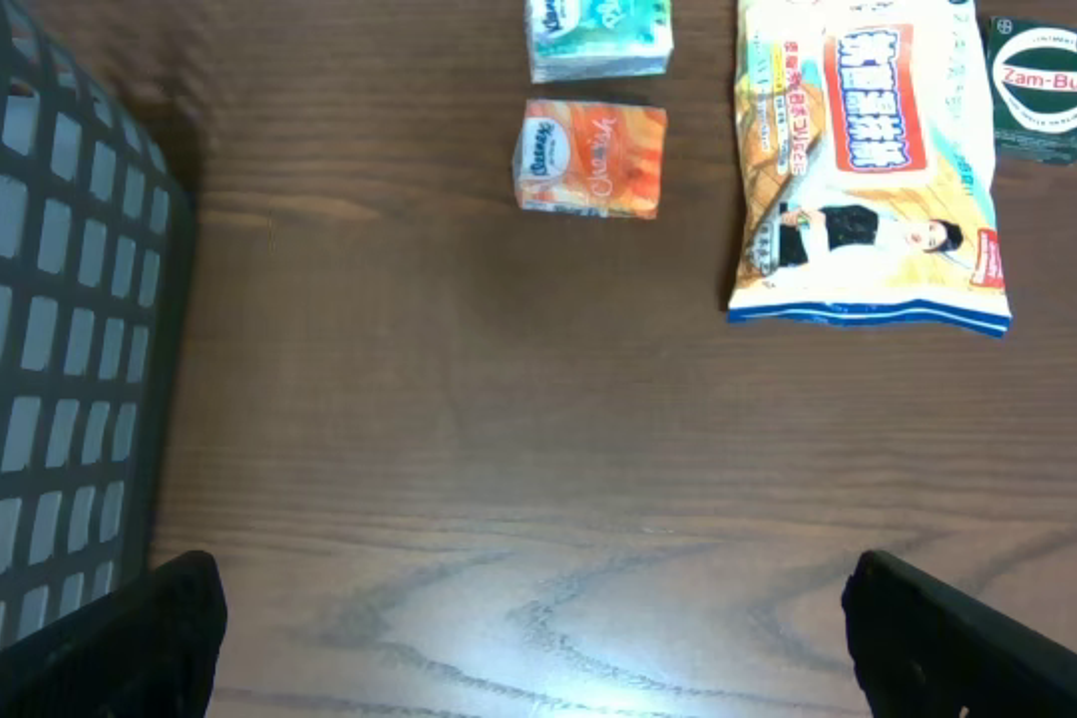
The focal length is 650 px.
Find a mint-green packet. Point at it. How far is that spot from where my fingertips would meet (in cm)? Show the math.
Where the fingertips would meet: at (521, 589), depth ~ 9.5 cm
Mint-green packet: at (595, 38), depth ~ 32.9 cm
Forward = object depth - fingertip depth = 32.9 - 9.5 = 23.4 cm
Right of the fingertips ~ 3.5 cm
Down from the fingertips ~ -19.8 cm
Total distance = sqrt(forward**2 + right**2 + down**2) = sqrt(23.4**2 + 3.5**2 + (-19.8)**2) = 30.9 cm
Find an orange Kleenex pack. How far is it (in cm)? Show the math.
Location: (591, 142)
Edge pixels: (516, 153), (661, 165)
Apparent size = sqrt((661 - 516)**2 + (165 - 153)**2) = 145 px
Real size ~ 7.3 cm
Distance = focal length * real size / apparent size = 650 * 7.3 / 145 = 32.7 cm
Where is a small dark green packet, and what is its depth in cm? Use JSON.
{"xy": [1048, 60], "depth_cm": 32.2}
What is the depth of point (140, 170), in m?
0.283
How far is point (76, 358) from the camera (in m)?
0.249
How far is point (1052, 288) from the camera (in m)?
0.333
